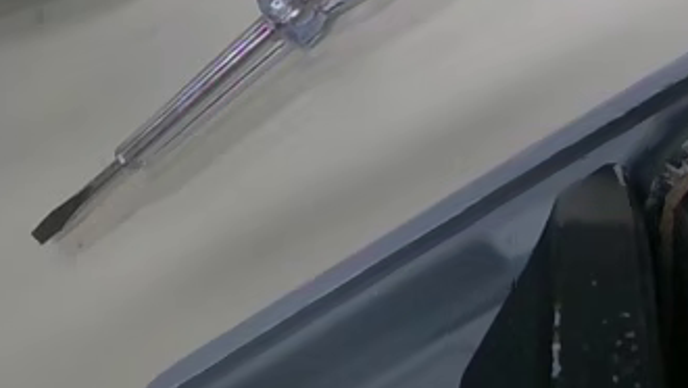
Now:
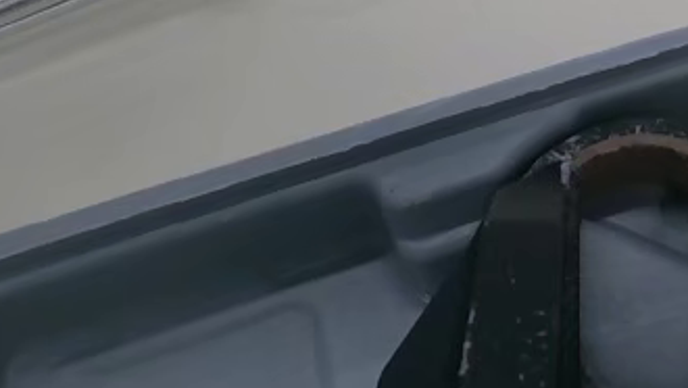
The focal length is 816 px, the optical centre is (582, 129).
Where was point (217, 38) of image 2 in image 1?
[339, 109]
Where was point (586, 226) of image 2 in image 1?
out of view
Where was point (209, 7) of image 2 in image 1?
[325, 81]
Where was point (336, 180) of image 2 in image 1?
[459, 240]
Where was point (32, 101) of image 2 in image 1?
[207, 202]
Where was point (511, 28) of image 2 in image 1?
[595, 33]
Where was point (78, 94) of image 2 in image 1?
[240, 188]
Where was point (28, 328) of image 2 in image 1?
out of view
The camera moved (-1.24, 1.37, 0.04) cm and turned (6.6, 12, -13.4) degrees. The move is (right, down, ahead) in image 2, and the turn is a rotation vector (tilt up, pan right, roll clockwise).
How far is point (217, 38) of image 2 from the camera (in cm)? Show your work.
In image 1: (339, 109)
Lens distortion: small
With the camera's turn undone = (339, 109) rotated by (-6.6, -12, 13.4) degrees = (140, 123)
Shift in y = 123 - 38 = 85 px
Pixels from centre = 123 - 129 = -6 px
Depth = (focal length · move down - pixels from centre · move ahead) / shift = (816 · 1.37 - (-6) · 0.04) / 85 = (1117.92 - (-0.24)) / 85 = 1118.16 / 85 = 13.2 cm
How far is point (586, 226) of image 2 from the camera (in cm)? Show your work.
In image 1: out of view, so can't triangulate
Depth by eye ≈ 10.4 cm
